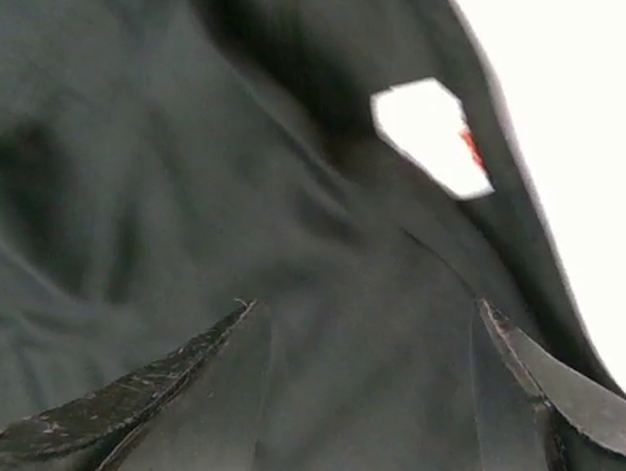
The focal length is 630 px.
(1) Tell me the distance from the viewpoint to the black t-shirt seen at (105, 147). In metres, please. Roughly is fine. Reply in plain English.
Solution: The distance from the camera to the black t-shirt seen at (105, 147) is 0.24 m.
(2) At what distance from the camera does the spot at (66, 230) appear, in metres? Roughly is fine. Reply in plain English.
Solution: In camera coordinates, the spot at (66, 230) has a depth of 0.26 m.
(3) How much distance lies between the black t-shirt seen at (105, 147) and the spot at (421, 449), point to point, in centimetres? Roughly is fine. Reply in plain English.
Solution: Measured in 3D, the distance from the black t-shirt seen at (105, 147) to the spot at (421, 449) is 16 cm.
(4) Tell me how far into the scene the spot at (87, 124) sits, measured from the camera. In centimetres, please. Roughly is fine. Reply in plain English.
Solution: From the viewpoint of this photo, the spot at (87, 124) is 24 cm away.
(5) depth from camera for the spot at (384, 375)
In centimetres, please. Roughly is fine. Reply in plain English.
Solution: The distance from the camera to the spot at (384, 375) is 22 cm.
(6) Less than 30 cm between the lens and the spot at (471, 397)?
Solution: yes
